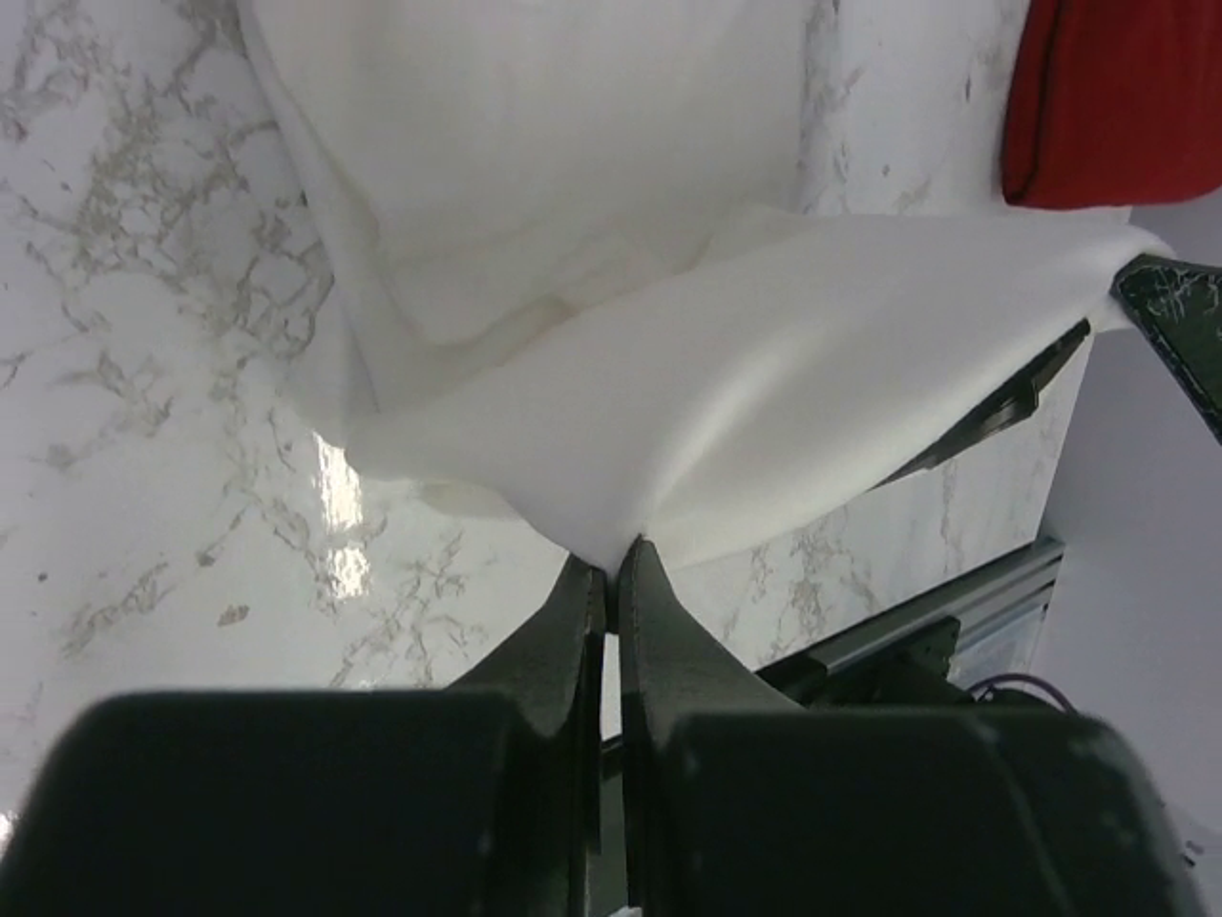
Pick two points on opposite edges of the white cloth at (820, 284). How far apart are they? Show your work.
Actual size: about 24.0 cm
Edges: (338, 284), (1108, 284)
Size in the image = 1108 - 338 = 770 px
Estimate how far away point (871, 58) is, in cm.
37.1
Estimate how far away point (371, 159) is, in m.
0.25
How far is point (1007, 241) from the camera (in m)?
0.21
